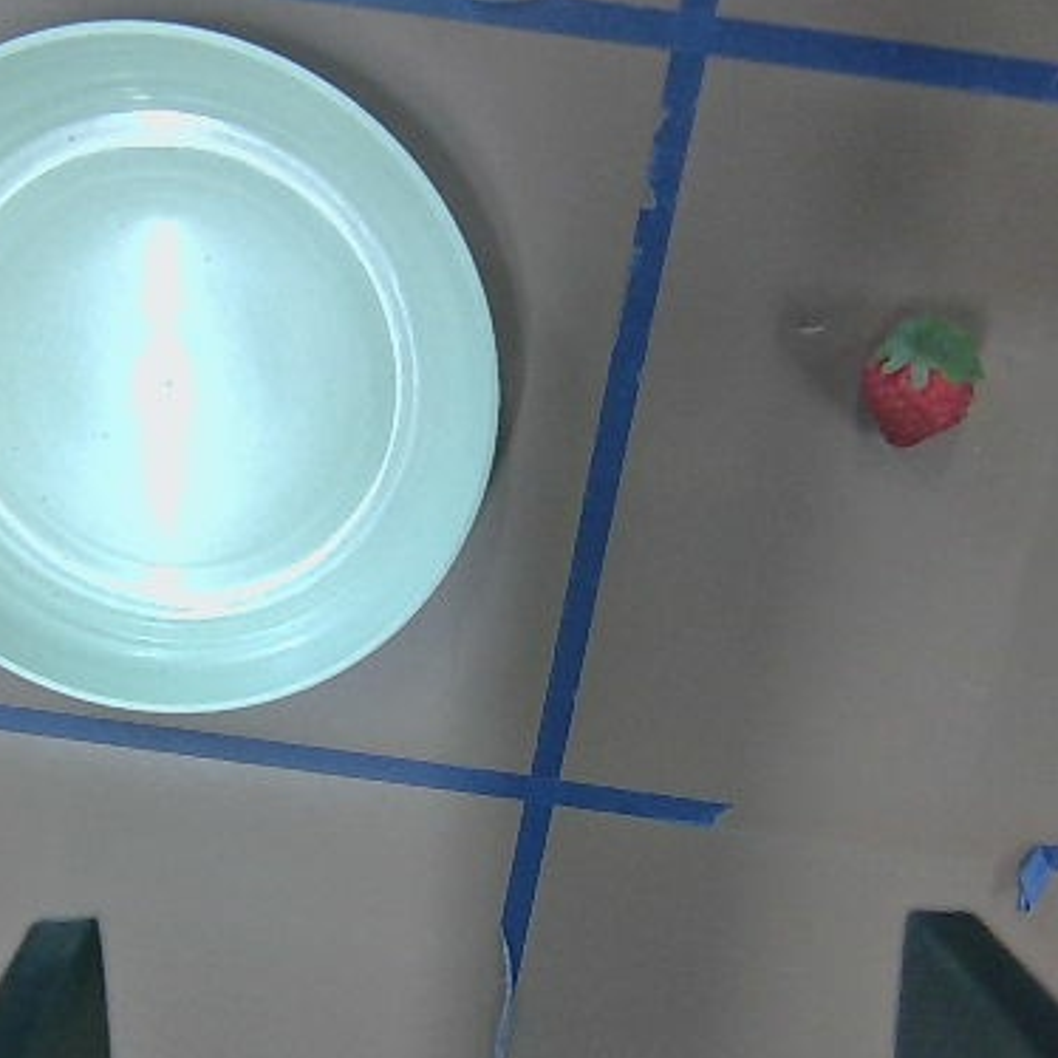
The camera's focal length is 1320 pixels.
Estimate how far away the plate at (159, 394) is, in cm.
37.4
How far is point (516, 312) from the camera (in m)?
0.38
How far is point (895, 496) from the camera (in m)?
0.40
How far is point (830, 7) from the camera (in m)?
0.35
